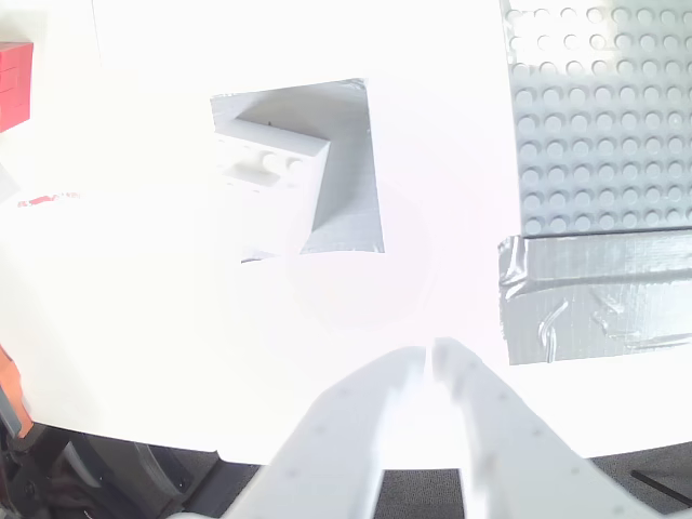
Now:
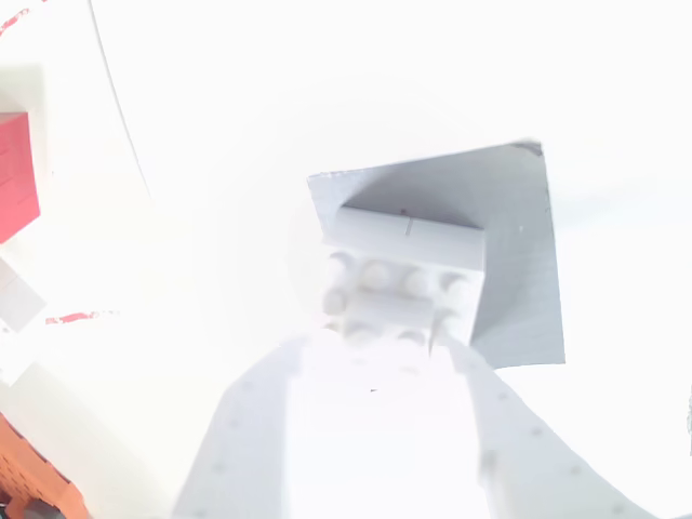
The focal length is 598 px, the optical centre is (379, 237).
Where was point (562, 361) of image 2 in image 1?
[383, 250]
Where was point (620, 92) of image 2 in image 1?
[427, 48]
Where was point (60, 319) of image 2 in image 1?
[29, 202]
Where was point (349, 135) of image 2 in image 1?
[241, 69]
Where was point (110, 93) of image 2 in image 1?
[93, 33]
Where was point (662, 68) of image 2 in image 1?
[462, 32]
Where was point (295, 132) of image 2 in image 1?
[208, 66]
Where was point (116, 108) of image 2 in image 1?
[95, 44]
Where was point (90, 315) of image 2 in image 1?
[52, 197]
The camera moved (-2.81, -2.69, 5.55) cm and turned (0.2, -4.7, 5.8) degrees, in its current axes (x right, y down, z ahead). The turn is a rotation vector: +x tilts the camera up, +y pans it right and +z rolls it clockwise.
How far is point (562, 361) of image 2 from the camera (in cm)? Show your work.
In image 1: (383, 250)
Lens distortion: too large to triangulate
Depth ≈ 14.0 cm
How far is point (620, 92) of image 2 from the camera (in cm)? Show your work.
In image 1: (427, 48)
Lens distortion: too large to triangulate
Depth ≈ 11.1 cm
